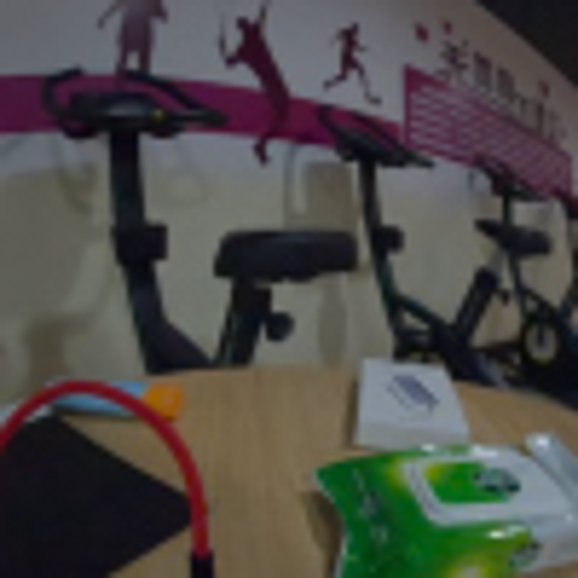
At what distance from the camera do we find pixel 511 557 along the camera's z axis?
253 millimetres

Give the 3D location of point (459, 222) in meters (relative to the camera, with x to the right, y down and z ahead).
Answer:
(1.078, -0.469, 3.092)

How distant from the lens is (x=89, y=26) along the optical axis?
1.558m

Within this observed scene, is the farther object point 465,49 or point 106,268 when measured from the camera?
point 465,49

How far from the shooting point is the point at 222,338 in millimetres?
1118

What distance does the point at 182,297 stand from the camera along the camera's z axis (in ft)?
6.508

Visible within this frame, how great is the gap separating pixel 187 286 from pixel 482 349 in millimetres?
2331

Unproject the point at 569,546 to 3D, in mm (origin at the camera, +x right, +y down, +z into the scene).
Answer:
(189, 149, 260)

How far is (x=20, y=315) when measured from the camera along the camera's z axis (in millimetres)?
1572

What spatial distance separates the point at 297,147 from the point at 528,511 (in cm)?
210.2

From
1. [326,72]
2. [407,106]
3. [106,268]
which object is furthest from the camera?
[407,106]

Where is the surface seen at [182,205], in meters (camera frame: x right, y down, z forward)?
(-0.399, -0.337, 1.923)

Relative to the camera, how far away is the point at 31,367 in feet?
5.323

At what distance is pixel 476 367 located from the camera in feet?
5.923

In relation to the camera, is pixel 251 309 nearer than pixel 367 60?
Yes

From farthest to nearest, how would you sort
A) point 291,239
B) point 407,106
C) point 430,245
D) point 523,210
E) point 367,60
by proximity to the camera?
point 523,210 > point 430,245 > point 407,106 > point 367,60 > point 291,239

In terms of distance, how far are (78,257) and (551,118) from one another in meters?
4.106

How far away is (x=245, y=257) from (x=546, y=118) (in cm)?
405.7

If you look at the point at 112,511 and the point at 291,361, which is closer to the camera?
the point at 112,511

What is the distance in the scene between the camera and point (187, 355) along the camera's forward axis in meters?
1.295

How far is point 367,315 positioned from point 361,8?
1.679m

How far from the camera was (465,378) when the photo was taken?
182.7cm

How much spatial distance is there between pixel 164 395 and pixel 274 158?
5.949 ft
